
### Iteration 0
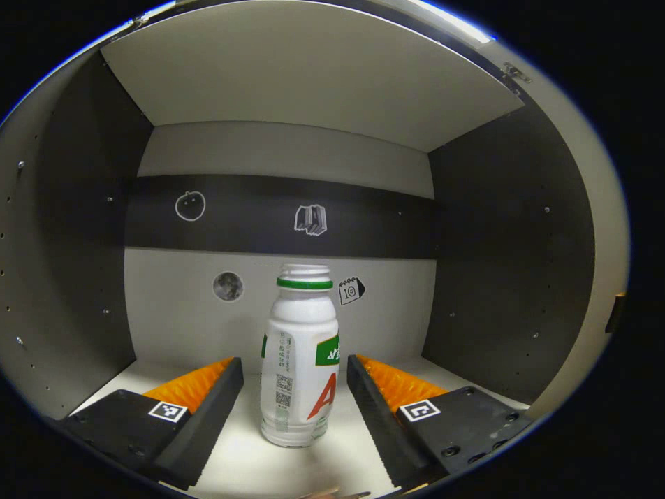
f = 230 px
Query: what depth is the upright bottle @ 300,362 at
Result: 12.3 cm
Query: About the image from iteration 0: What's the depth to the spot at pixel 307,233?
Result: 29.4 cm
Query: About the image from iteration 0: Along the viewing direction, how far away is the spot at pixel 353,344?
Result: 31.7 cm

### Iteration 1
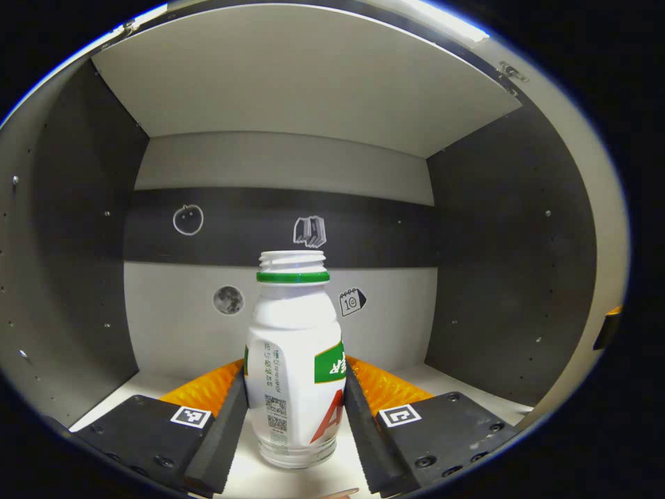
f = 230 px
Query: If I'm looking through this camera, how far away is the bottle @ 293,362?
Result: 8.9 cm
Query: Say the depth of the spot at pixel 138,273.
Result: 22.0 cm
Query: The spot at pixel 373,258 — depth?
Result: 31.9 cm
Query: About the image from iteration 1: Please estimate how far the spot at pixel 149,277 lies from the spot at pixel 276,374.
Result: 26.0 cm

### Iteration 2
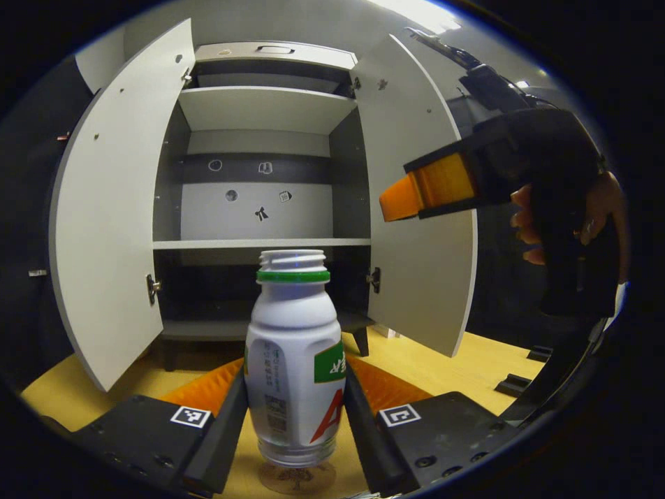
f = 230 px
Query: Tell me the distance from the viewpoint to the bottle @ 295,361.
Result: 8.9 cm
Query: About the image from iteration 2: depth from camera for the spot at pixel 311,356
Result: 9.2 cm
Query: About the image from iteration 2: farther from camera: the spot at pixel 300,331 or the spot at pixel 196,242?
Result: The spot at pixel 196,242

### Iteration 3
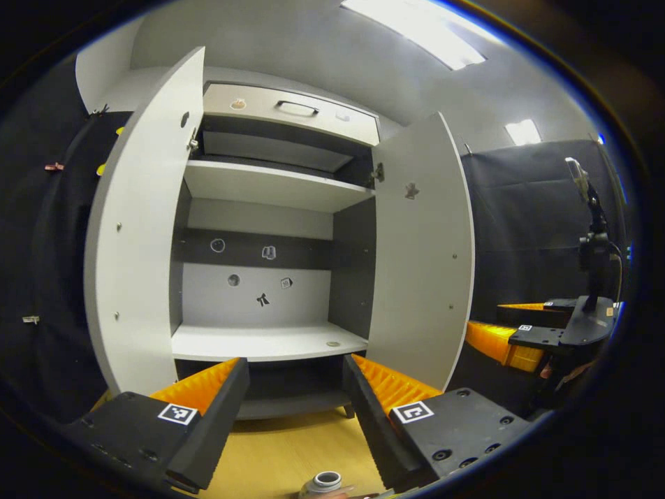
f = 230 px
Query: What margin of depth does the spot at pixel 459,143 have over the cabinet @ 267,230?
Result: 59.1 cm
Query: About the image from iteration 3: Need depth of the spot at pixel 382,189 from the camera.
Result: 54.9 cm
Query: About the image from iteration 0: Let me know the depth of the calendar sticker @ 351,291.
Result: 31.4 cm
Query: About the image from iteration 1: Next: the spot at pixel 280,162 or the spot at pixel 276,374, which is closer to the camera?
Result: The spot at pixel 276,374
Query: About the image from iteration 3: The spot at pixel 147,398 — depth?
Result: 5.1 cm
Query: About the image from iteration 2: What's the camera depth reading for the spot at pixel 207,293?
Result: 59.7 cm
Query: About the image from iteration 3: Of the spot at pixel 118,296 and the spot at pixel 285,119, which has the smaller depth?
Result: The spot at pixel 118,296
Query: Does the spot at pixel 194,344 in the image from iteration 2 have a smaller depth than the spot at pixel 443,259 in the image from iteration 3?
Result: No
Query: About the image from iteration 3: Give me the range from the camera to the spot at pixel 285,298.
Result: 71.6 cm
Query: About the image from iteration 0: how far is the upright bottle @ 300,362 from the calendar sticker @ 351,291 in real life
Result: 19.7 cm
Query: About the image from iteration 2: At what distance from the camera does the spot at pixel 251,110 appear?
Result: 51.0 cm
